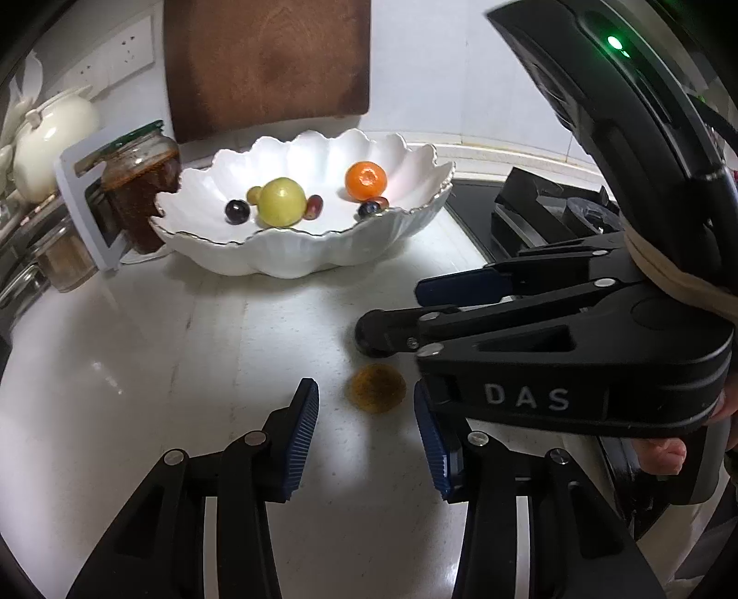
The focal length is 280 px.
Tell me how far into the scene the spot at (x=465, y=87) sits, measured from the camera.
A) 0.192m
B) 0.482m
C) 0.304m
C
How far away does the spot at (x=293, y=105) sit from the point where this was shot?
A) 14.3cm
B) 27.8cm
B
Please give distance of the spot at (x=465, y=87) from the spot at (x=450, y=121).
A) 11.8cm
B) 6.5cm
B
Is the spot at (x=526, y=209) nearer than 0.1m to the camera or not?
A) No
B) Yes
A
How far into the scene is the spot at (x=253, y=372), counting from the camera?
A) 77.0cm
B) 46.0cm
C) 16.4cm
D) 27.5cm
C
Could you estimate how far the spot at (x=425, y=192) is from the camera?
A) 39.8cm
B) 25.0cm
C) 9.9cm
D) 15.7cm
B
